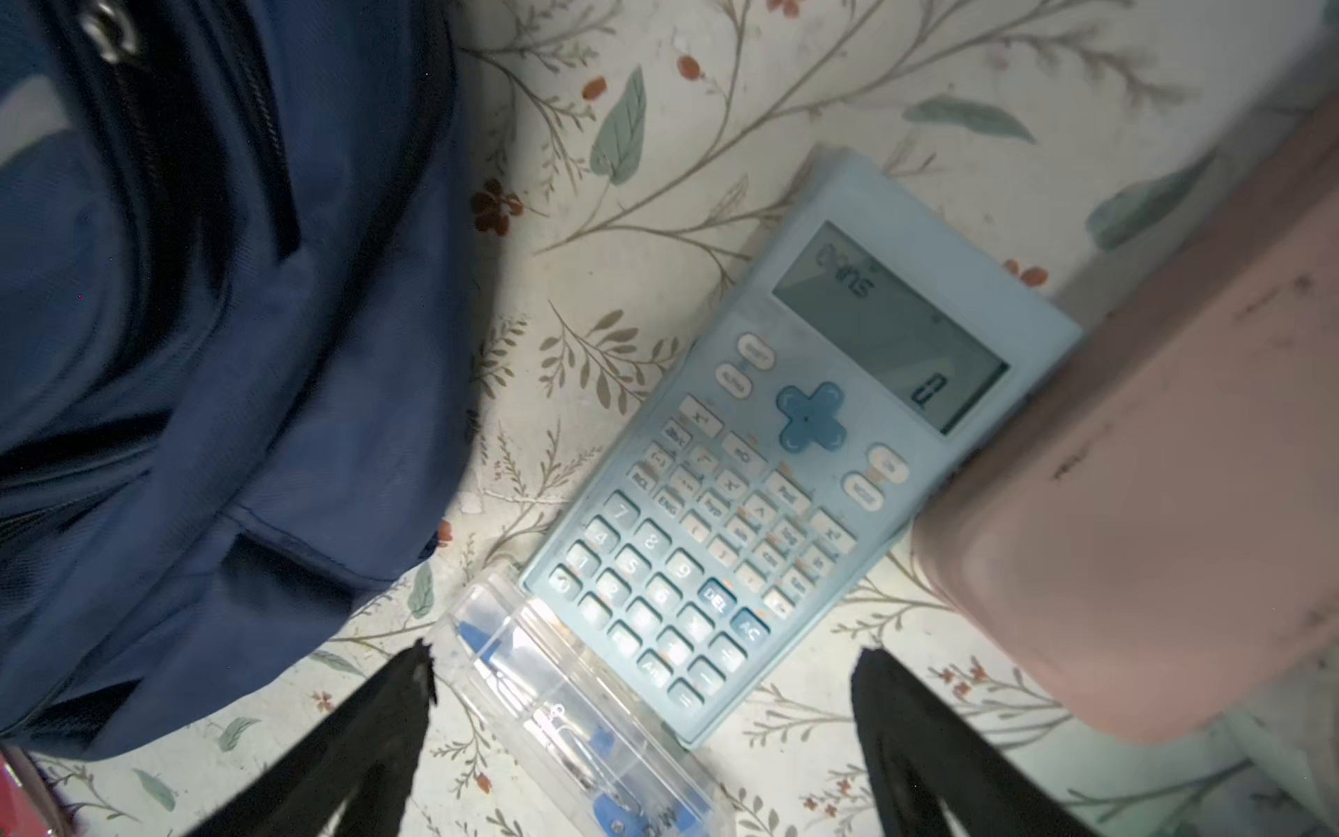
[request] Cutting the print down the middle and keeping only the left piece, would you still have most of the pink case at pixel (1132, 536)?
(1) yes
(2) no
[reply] 2
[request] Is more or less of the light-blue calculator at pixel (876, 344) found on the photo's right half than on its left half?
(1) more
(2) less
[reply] 1
